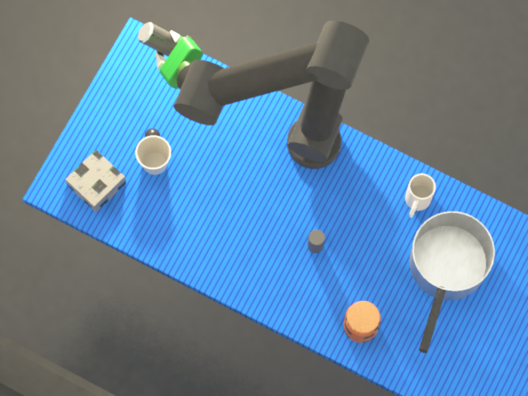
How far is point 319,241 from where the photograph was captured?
4163mm

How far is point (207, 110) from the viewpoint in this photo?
3.791m

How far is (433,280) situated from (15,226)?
4.752 feet

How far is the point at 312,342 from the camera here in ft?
13.692

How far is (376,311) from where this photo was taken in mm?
4089

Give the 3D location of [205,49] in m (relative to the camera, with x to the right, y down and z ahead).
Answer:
(-0.180, -0.460, 5.234)

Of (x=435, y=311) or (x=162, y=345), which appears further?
(x=162, y=345)

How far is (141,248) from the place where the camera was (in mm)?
4237

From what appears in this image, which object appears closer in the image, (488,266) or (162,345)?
(488,266)

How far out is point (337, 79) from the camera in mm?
3668

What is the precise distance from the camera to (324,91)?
12.513ft

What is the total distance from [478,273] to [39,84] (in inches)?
65.05

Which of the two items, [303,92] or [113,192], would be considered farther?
[303,92]

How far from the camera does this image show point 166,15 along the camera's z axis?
17.272 ft

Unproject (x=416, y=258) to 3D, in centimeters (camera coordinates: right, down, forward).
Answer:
(38.0, 15.2, 423.2)

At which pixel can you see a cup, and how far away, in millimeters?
(153, 154), 4303 millimeters

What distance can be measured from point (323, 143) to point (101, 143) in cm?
57.9

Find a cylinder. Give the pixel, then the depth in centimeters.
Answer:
(316, 241), 416.3 centimeters

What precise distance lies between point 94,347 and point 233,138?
969mm
